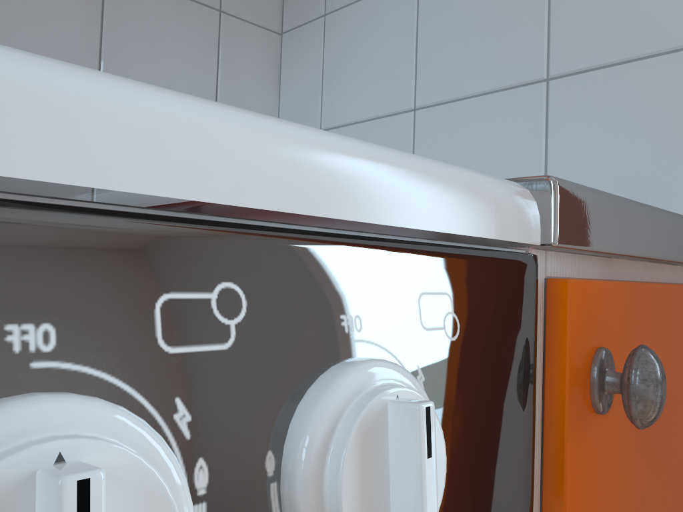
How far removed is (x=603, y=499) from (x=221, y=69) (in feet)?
2.69

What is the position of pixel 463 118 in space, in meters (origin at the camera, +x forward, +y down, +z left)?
(0.74, -0.16, -0.17)

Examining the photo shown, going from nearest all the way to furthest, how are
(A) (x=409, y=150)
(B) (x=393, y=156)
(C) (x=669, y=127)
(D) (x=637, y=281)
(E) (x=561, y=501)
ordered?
(B) (x=393, y=156) < (E) (x=561, y=501) < (D) (x=637, y=281) < (C) (x=669, y=127) < (A) (x=409, y=150)

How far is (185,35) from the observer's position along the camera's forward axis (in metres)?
0.90

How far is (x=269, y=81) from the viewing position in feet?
3.30

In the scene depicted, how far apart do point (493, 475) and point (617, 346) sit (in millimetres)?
141

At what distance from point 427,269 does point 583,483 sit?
0.55 feet

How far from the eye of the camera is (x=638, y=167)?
0.58 m

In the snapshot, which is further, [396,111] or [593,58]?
[396,111]

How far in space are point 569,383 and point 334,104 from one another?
2.30ft

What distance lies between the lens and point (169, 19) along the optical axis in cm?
88

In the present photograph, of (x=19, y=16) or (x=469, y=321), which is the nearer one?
(x=469, y=321)

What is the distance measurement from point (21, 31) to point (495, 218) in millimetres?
721

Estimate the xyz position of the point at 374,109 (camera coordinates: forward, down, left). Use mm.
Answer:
(848, -202, -73)

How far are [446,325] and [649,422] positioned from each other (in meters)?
0.15

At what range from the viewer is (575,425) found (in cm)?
28

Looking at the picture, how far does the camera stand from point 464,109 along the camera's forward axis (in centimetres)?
74

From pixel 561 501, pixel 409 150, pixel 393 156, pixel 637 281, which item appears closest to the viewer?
pixel 393 156

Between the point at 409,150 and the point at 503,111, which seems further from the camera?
the point at 409,150

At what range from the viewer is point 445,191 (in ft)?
0.70

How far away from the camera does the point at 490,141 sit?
0.71 metres

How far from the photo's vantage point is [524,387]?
24 cm

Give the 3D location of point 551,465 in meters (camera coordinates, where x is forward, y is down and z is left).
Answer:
(0.28, 0.10, -0.11)
